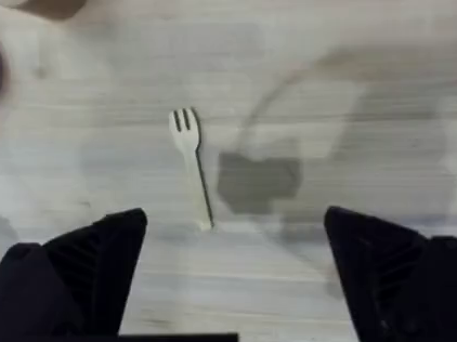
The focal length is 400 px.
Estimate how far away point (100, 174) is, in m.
0.380
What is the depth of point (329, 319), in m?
0.367
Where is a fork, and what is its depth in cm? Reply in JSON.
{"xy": [185, 129], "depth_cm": 35.1}
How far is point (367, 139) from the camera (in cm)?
32.6
